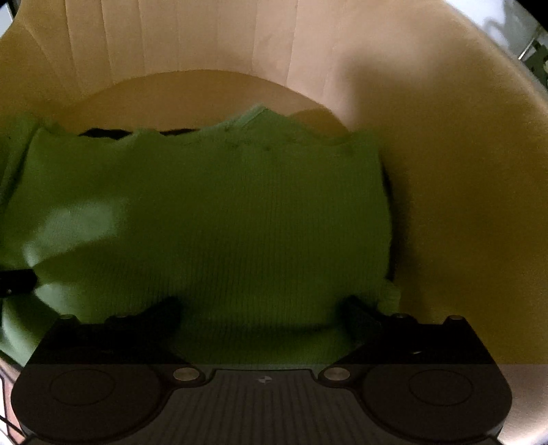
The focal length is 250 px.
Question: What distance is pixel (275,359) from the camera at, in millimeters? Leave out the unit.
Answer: 100

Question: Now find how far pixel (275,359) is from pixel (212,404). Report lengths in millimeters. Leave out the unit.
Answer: 58

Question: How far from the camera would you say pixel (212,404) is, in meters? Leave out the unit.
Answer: 0.046

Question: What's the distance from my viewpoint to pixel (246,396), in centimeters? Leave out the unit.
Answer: 4.9

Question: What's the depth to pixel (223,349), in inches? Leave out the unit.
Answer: 3.9

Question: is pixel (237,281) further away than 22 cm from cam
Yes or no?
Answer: no

